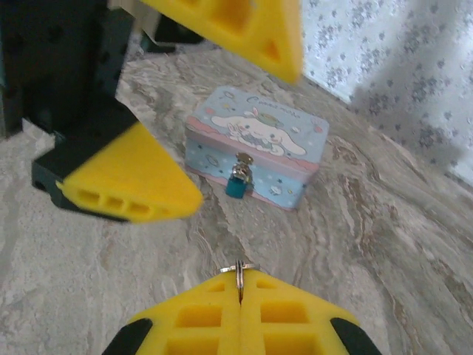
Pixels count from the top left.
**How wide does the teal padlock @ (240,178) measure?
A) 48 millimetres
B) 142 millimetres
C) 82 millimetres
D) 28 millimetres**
D)

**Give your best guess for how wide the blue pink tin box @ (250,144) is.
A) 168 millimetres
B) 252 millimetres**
A)

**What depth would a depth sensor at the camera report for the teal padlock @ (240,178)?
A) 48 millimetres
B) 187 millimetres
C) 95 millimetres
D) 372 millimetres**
D)

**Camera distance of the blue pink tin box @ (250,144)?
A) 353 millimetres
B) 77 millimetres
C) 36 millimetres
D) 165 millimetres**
A)

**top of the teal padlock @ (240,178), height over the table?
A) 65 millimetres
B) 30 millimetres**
A)

